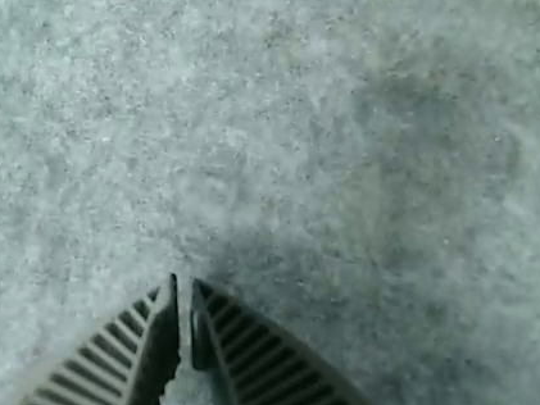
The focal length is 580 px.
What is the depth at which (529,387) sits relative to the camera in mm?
154

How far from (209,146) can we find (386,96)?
0.162 ft

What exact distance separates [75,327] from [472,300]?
0.104 meters

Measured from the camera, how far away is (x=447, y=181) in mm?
158

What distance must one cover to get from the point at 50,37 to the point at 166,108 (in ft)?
0.125

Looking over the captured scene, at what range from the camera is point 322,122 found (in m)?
0.158

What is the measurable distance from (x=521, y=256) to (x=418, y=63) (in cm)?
5.7

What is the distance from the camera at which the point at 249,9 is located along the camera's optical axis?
0.527 feet

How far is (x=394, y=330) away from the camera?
6.04 inches

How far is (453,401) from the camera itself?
15.2 centimetres

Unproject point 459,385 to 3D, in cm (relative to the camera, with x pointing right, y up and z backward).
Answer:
(4.8, -4.7, -15.3)

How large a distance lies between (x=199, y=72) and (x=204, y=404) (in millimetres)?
87

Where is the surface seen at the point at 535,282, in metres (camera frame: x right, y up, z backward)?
(0.068, -0.021, -0.156)

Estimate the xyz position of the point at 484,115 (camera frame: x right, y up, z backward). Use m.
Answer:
(0.056, 0.023, -0.160)

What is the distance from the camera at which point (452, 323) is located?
154 mm

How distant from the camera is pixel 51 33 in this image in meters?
0.159

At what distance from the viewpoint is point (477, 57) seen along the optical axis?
0.161 metres

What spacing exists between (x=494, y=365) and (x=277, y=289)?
0.058 meters
